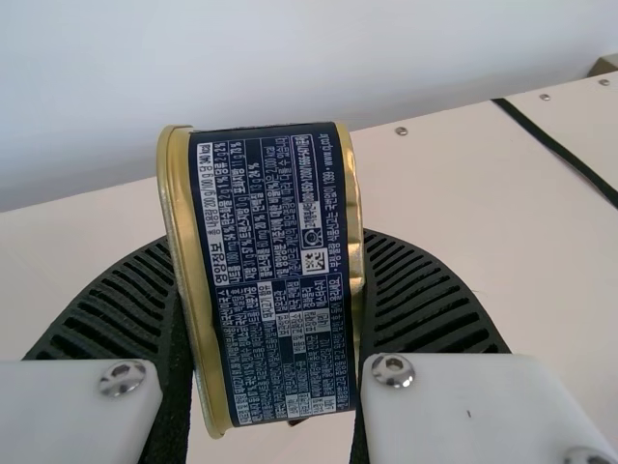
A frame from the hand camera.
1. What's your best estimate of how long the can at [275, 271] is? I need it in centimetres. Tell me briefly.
The longest side of the can at [275, 271] is approximately 8.0 cm.
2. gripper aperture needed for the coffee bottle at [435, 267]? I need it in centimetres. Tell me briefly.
No coffee bottle in view, so I can't say.
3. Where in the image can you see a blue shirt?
I can't spot any blue shirt.
